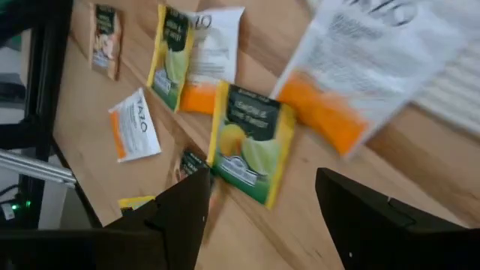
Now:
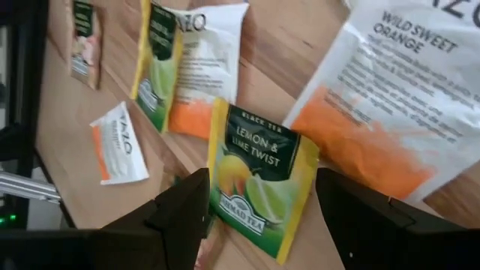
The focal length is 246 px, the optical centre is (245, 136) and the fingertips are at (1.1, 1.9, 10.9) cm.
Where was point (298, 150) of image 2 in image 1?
[281, 115]
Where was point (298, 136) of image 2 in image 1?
[280, 104]
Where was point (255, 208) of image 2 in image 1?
[249, 164]
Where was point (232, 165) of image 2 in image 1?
[231, 132]
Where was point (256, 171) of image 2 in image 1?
[250, 134]
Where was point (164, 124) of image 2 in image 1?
[176, 104]
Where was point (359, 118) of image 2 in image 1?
[322, 88]
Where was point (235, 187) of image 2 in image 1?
[234, 149]
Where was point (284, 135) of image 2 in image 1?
[271, 104]
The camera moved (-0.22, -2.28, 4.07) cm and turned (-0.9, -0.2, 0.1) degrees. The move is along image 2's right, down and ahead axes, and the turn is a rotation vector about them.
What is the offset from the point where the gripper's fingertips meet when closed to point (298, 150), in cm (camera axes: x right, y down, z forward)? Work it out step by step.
Same point in image 1: (281, 115)
Lens distortion: small
Without the rotation = (281, 115) rotated by (0.9, 0.2, -0.1) degrees = (282, 111)
Disparity in y = 111 − 150 = -39 px
Pixels from centre = 111 − 136 = -25 px
Depth = (focal length × move down − pixels from centre × move ahead) / disparity = (246 × (-2.28) − (-25) × 4.07) / (-39) = (-560.88 − (-101.75)) / (-39) = -459.13 / (-39) = 11.8 cm
Right of the camera = (x − centre x) × depth / focal length = (298 − 245) × 11.8 / 246 = 2.5 cm
Down from the camera = (y − centre y) × depth / focal length = (150 − 136) × 11.8 / 246 = 0.7 cm
Offset = (right, down, depth) − fingertips = (2.5, 0.7, 11.8) − (1.1, 1.9, 10.9) = (1.4, -1.2, 0.9) cm
Is that point where the fingertips would close? maybe
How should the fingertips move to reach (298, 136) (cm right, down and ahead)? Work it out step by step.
Same point in image 1: (280, 104)
Lens distortion: small
Without the rotation = (280, 104) rotated by (0.9, 0.2, -0.1) degrees = (281, 100)
Disparity in y = 100 − 136 = -36 px
Pixels from centre = 100 − 136 = -36 px
Depth = (focal length × move down − pixels from centre × move ahead) / disparity = (246 × (-2.28) − (-36) × 4.07) / (-36) = (-560.88 − (-146.52)) / (-36) = -414.36 / (-36) = 11.5 cm
Right of the camera = (x − centre x) × depth / focal length = (298 − 245) × 11.5 / 246 = 2.5 cm
Down from the camera = (y − centre y) × depth / focal length = (136 − 136) × 11.5 / 246 = 0.0 cm
Offset = (right, down, depth) − fingertips = (2.5, 0.0, 11.5) − (1.1, 1.9, 10.9) = (1.4, -1.9, 0.6) cm
Is that point where the fingertips would close? maybe
